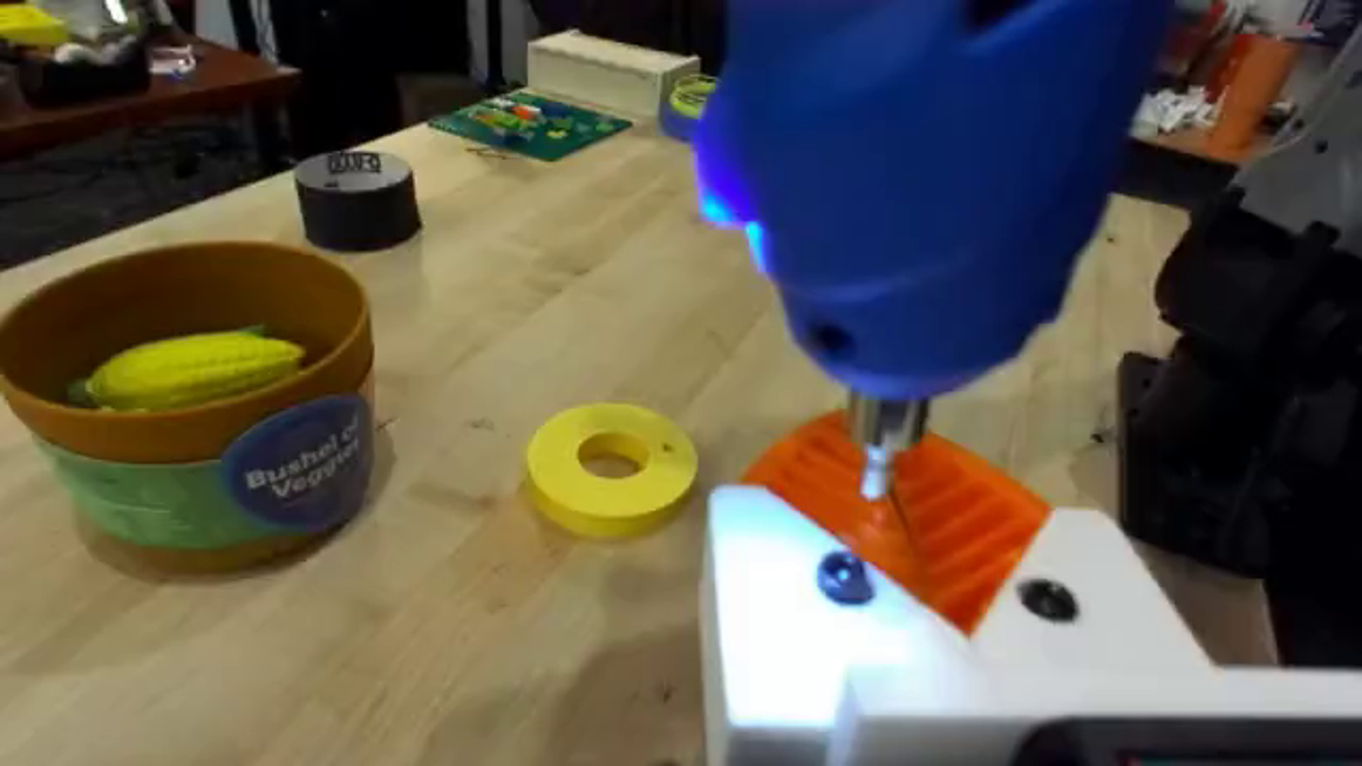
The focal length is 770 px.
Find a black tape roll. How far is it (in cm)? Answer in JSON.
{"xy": [356, 196], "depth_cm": 56.4}
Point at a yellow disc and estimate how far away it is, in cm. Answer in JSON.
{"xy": [611, 467], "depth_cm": 41.6}
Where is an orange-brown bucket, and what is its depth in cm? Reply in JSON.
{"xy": [203, 456], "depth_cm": 28.7}
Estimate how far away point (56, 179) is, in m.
2.684
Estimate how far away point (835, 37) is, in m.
0.074
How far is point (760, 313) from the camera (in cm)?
56.9
